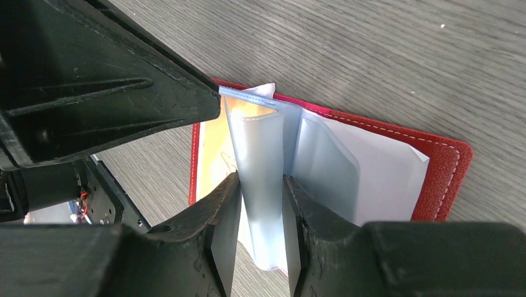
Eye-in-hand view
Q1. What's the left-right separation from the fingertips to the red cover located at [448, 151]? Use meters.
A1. right 0.075 m

